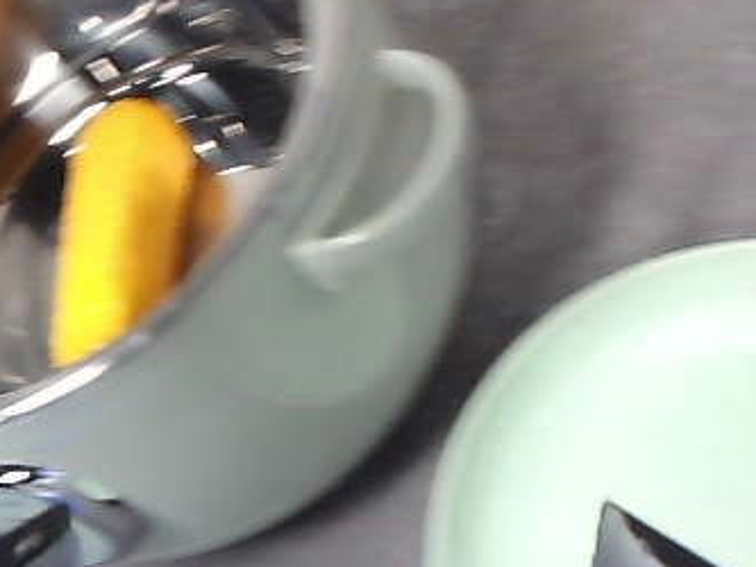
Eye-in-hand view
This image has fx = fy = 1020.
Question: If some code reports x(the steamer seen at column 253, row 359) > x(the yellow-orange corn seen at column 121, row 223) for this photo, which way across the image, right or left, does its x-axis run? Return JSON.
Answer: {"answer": "right"}

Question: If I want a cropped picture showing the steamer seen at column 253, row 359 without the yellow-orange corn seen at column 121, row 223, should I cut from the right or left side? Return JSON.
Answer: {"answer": "left"}

